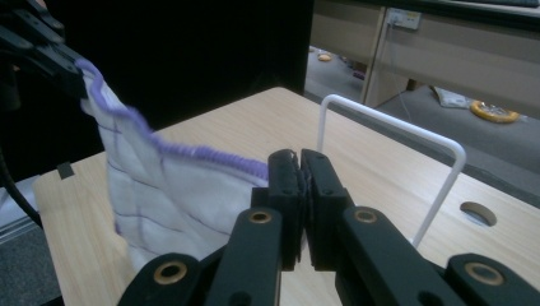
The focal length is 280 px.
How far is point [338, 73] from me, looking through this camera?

Approximately 233.6 cm

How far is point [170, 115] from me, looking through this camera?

Approximately 135.8 cm

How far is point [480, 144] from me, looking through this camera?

Approximately 157.0 cm

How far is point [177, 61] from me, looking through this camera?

Approximately 123.6 cm

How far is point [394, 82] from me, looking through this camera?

Approximately 185.9 cm

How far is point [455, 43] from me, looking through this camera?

Approximately 131.3 cm

